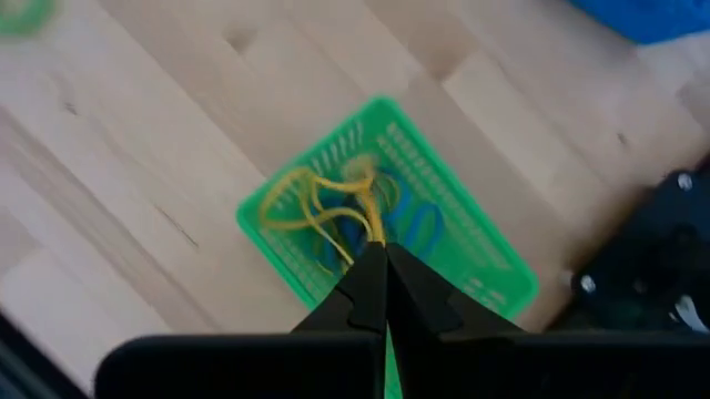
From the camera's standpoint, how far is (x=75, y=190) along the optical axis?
24.4 cm

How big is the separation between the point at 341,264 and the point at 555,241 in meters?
0.166

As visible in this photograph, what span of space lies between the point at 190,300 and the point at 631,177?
346 millimetres

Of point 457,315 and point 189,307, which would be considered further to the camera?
point 189,307

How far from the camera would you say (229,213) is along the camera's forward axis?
0.253 meters

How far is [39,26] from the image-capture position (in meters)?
0.245

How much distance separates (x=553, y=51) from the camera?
0.918ft

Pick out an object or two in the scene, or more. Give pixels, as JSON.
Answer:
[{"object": "thin yellow band", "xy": [316, 200]}, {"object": "green basket", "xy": [382, 239]}]

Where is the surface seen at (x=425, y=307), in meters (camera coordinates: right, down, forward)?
(0.013, 0.020, 0.067)

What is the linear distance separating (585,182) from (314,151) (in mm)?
216

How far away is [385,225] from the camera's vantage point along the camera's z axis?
10.02 inches

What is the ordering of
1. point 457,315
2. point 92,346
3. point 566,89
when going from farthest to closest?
1. point 566,89
2. point 92,346
3. point 457,315

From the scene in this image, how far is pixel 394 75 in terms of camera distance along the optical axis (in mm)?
267

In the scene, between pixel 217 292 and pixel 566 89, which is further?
pixel 566 89

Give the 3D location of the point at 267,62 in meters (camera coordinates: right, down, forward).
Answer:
(-0.062, -0.098, 0.259)

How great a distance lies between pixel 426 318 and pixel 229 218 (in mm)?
214

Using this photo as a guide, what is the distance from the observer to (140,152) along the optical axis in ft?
0.816

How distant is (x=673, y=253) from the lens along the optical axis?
9.08 inches
